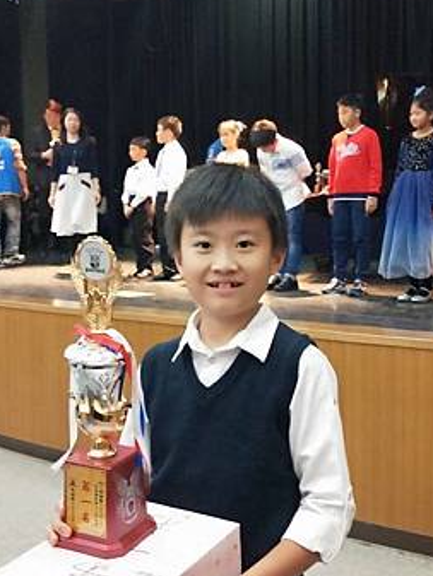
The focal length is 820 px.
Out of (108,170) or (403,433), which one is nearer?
(403,433)

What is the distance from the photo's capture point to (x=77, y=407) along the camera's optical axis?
911mm

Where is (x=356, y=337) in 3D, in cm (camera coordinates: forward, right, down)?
(249, 43, 15)

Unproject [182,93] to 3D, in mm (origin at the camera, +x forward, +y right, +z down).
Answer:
(8078, -339, -1941)

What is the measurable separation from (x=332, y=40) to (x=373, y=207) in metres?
3.62

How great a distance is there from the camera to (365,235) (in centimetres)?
406

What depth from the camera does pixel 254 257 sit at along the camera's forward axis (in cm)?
89

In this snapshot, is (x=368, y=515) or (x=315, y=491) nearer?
(x=315, y=491)

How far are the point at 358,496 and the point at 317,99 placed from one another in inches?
209

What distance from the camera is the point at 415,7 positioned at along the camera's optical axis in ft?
21.7

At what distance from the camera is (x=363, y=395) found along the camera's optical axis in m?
2.47

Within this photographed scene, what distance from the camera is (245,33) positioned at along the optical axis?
7627 millimetres

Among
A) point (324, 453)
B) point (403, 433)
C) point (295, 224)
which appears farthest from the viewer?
point (295, 224)

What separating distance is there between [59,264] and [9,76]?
2716mm

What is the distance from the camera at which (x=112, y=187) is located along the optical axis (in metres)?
8.24

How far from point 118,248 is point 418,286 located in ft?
15.1

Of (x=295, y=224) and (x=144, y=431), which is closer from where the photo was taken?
(x=144, y=431)

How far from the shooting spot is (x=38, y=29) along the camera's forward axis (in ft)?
25.9

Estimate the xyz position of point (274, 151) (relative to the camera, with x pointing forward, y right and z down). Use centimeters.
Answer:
(423, 30, -72)

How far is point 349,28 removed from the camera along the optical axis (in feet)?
22.9

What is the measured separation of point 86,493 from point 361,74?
6.57m

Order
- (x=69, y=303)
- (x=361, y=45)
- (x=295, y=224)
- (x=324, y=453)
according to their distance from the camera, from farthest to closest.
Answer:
(x=361, y=45), (x=295, y=224), (x=69, y=303), (x=324, y=453)

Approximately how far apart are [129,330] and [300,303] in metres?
0.96
